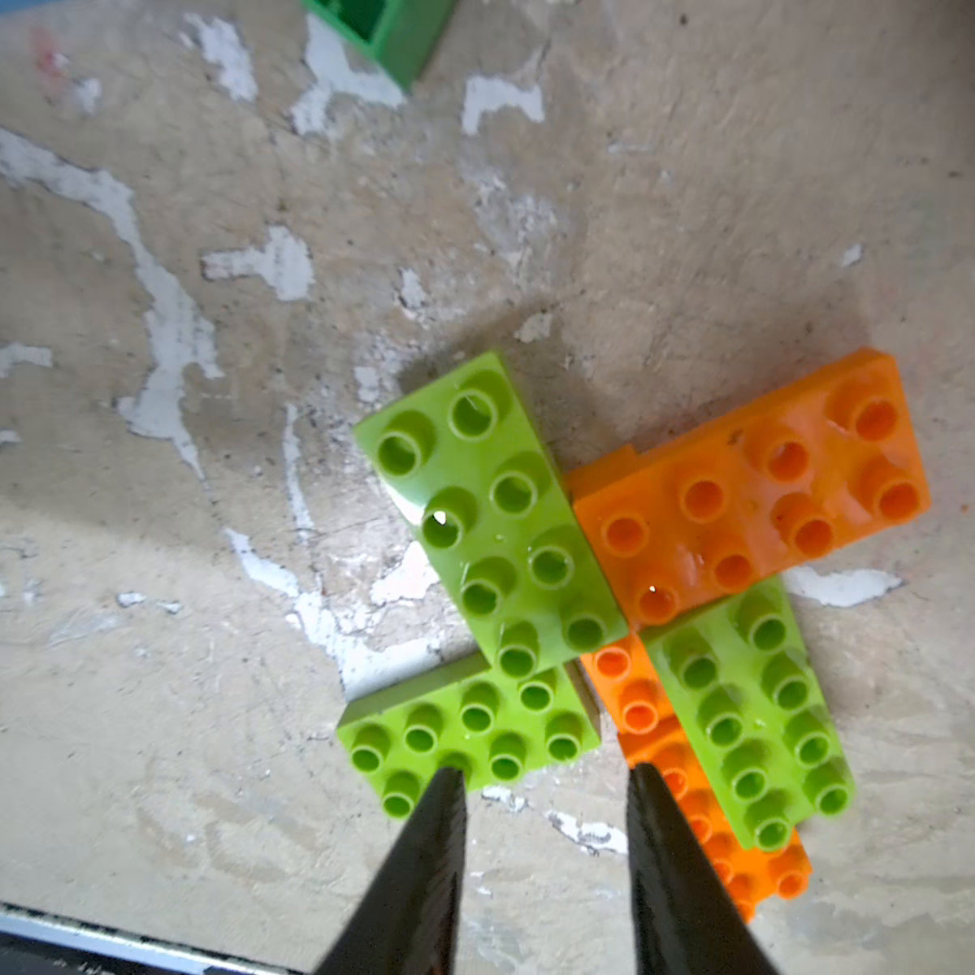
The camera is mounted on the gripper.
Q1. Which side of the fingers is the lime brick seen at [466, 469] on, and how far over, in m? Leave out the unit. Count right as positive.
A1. -0.016

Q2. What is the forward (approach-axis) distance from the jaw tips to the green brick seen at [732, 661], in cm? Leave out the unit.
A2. 2.9

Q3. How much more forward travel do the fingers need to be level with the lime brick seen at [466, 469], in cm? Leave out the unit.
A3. 3.5

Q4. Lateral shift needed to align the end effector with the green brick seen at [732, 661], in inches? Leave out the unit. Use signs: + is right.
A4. +1.6

